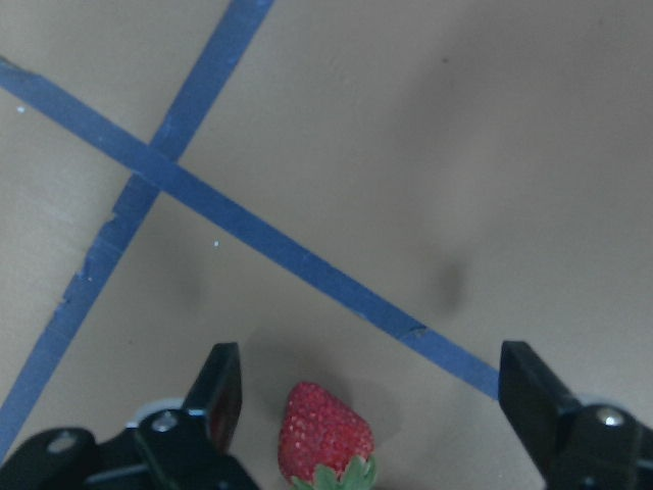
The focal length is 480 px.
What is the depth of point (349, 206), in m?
0.150
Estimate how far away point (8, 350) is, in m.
0.168
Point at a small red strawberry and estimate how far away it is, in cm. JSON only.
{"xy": [324, 439], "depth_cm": 15.1}
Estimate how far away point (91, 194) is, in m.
0.150
